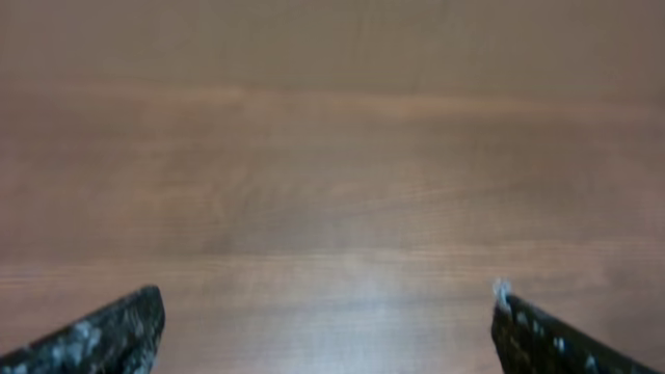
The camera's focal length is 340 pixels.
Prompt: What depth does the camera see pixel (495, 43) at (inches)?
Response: 26 inches, roughly.

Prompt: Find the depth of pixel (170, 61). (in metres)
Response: 0.63 metres from the camera.

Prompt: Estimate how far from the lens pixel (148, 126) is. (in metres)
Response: 0.59 metres.

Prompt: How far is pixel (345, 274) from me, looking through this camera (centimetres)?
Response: Close to 47 centimetres.

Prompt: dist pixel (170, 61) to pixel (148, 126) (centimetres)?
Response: It comes to 14 centimetres.

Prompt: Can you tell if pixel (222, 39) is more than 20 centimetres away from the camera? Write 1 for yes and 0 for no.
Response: 1

